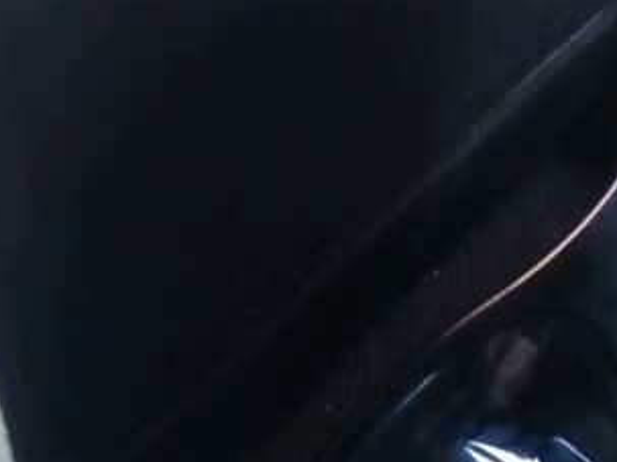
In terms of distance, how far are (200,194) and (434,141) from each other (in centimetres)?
5.7

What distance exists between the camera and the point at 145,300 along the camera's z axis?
131 millimetres

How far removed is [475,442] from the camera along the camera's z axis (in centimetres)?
16.8

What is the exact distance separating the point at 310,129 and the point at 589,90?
8.6cm

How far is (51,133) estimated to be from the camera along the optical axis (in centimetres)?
10.7

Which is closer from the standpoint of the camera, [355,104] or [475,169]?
[355,104]

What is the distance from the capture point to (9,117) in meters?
0.10

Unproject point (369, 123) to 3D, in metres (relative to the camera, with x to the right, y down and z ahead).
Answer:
(0.008, -0.014, 0.161)

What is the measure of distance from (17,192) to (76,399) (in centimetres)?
2.9

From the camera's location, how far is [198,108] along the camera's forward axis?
4.98 inches

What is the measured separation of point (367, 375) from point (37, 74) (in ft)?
0.30

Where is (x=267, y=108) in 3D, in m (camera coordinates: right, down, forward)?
(-0.005, -0.013, 0.139)

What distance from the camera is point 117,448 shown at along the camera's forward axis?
137 mm

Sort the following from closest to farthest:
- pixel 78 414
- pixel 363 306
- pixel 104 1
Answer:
pixel 104 1 → pixel 78 414 → pixel 363 306

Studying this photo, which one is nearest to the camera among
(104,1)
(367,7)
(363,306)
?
(104,1)

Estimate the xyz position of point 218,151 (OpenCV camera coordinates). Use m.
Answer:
(-0.010, -0.009, 0.133)

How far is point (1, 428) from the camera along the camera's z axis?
166 millimetres

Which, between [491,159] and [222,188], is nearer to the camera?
[222,188]

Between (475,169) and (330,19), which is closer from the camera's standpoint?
(330,19)

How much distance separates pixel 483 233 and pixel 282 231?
0.06 m

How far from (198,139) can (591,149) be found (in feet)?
0.37

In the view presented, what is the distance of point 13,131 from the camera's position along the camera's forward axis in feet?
0.34

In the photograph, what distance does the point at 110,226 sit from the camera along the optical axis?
12.1cm
